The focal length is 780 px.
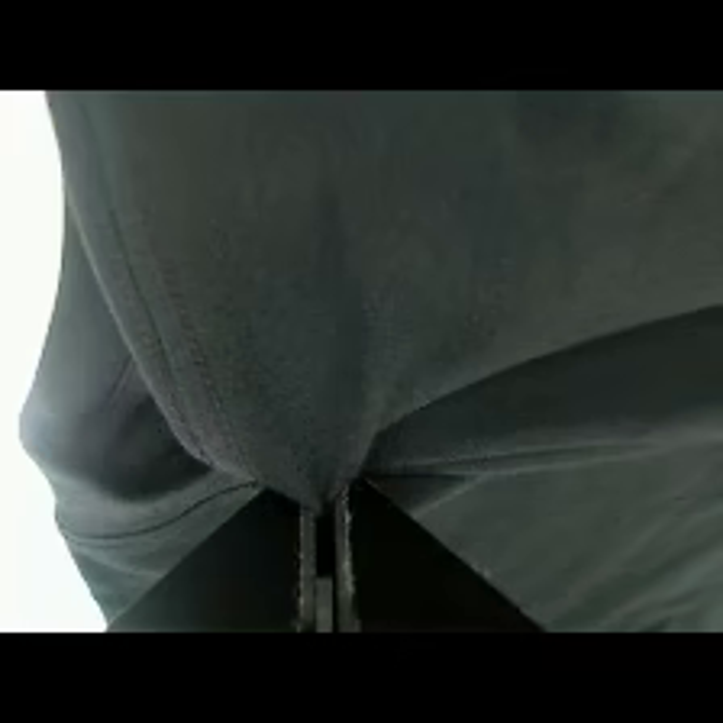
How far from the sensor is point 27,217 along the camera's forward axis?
0.570 ft

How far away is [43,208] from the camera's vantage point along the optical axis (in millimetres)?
173
